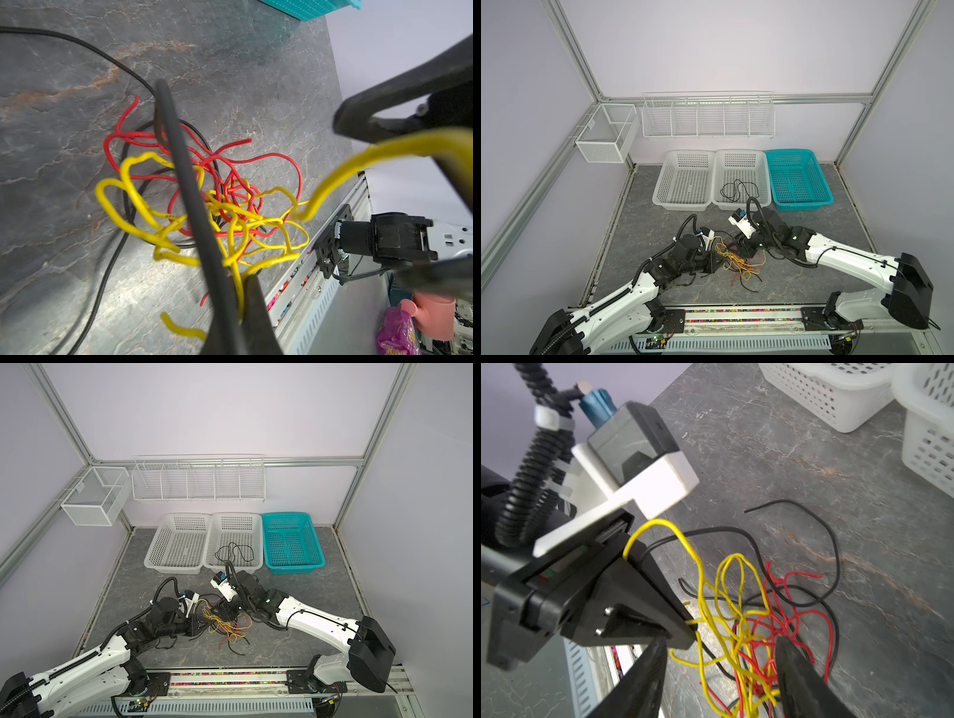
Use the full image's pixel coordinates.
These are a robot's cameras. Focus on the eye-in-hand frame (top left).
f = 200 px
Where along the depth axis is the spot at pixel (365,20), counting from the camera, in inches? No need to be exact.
The camera sees the spot at pixel (365,20) at a depth of 21 in.
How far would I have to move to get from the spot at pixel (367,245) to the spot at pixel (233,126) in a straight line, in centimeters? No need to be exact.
Taking depth into account, the spot at pixel (367,245) and the spot at pixel (233,126) are 33 cm apart.
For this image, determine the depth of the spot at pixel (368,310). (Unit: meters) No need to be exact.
The depth of the spot at pixel (368,310) is 0.53 m.
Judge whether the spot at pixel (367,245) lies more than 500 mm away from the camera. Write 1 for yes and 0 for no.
0
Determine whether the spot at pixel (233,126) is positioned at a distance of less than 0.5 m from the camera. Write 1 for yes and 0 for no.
1
